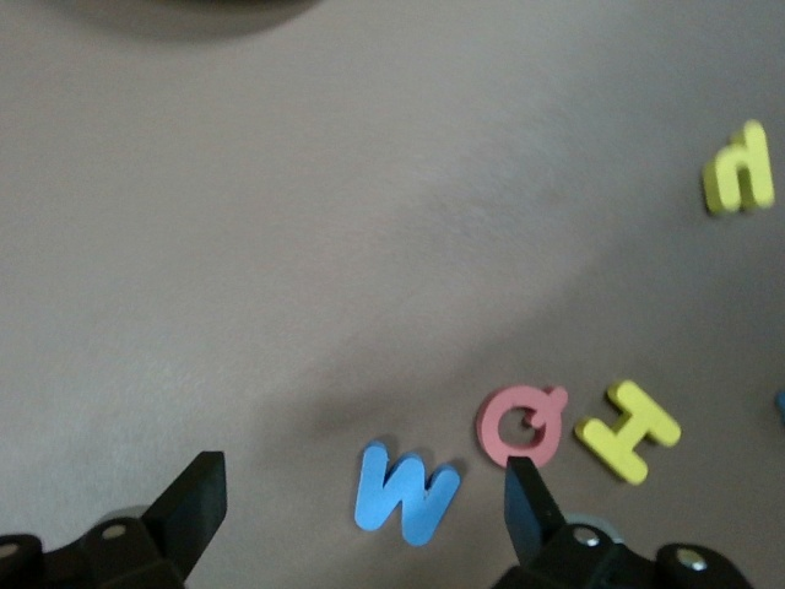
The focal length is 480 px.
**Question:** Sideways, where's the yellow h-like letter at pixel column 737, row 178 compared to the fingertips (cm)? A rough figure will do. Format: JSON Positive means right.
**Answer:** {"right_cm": 15}

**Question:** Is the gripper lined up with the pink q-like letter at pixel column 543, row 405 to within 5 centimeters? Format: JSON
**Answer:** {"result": false}

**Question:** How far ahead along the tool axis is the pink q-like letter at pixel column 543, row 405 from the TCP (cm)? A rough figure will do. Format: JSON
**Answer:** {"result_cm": 2}

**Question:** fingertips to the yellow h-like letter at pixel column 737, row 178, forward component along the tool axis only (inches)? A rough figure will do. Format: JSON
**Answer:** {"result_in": 2}

